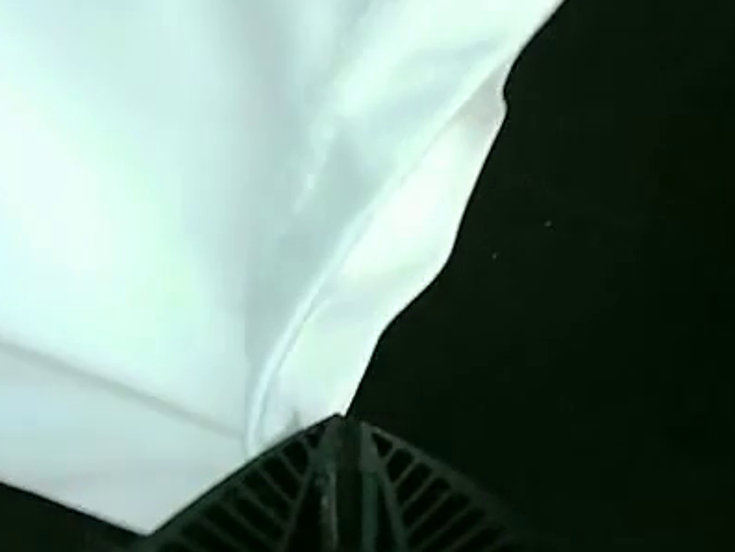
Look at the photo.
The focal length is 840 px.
Input: Out of point (102, 175) and point (423, 80), which one is the farther away? Tell me briefly.
Output: Depth comparison of point (102, 175) and point (423, 80): the farther is point (102, 175).
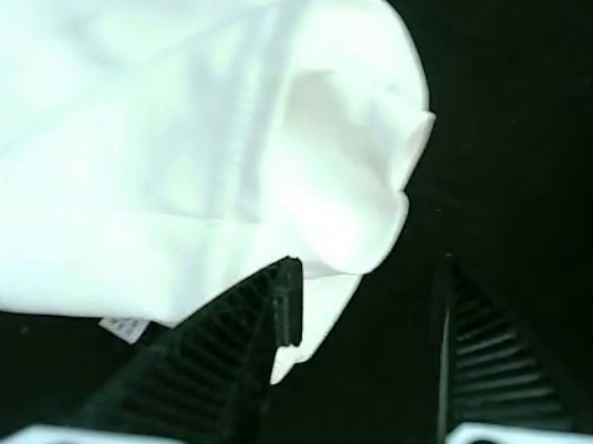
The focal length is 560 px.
Input: Out of point (482, 327) and point (579, 81), which one is the farther away? Tell me briefly.
Output: Depth comparison of point (482, 327) and point (579, 81): the farther is point (579, 81).
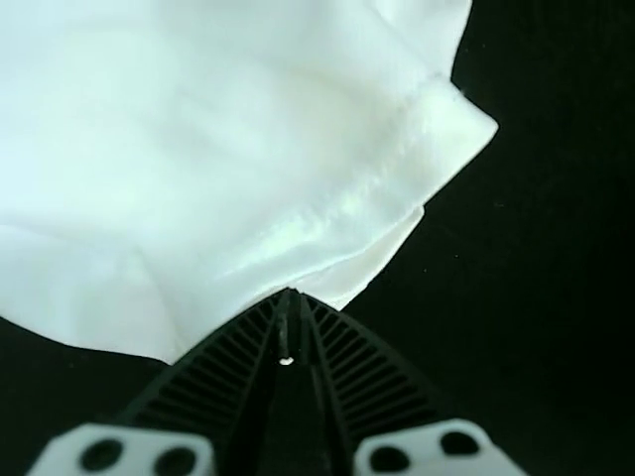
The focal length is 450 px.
Input: Out of point (485, 298) and point (568, 437), which one is the farther away? Tell me briefly.
Output: Depth comparison of point (485, 298) and point (568, 437): the farther is point (568, 437).
